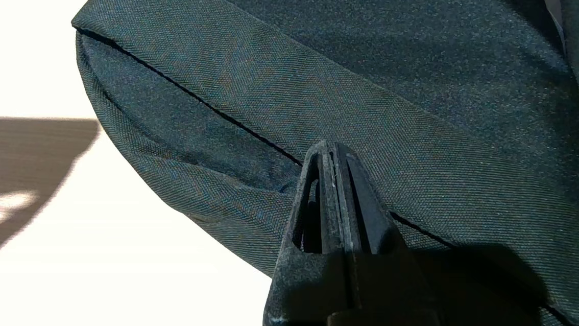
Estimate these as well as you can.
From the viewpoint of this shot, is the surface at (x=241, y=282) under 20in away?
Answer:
yes
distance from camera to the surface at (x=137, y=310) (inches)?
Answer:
7.6in
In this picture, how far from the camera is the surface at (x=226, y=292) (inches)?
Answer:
7.6in
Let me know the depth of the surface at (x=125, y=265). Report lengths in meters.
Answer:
0.208m
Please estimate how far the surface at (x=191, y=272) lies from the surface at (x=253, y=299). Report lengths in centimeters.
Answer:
4.2cm
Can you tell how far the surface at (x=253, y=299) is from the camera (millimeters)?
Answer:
192mm
